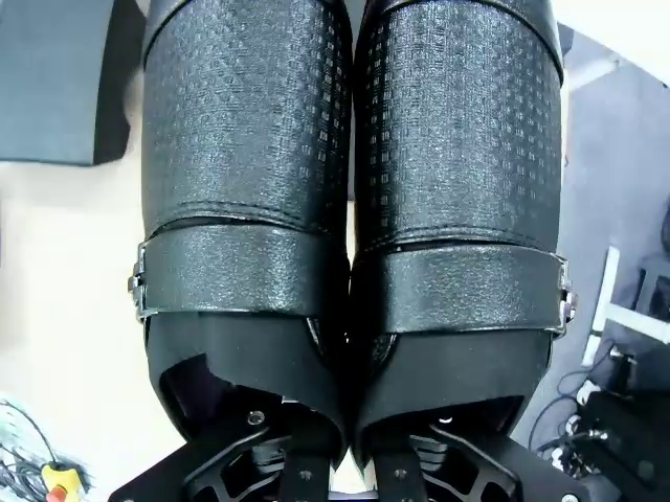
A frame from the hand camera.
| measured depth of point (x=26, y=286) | 39.3 centimetres |
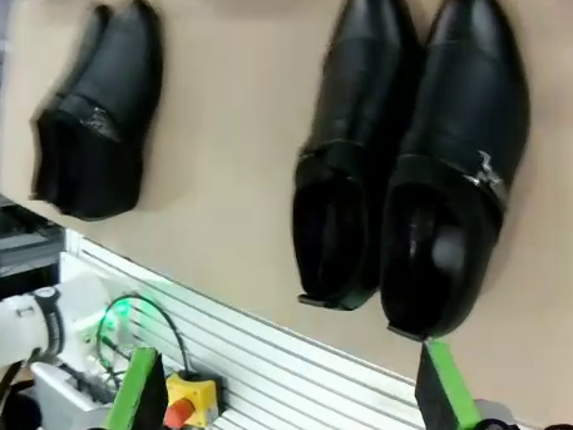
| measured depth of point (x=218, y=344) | 68.8 centimetres |
